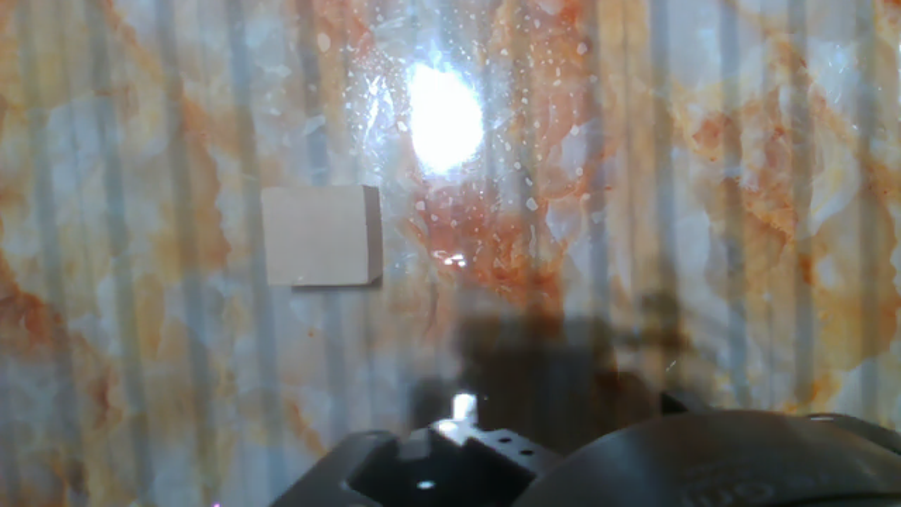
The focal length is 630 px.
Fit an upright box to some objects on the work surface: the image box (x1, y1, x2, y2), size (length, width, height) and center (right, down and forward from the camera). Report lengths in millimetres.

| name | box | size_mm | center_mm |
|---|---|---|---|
| beige square block | [262, 186, 383, 286] | [63, 55, 60] | [-74, -12, 393] |

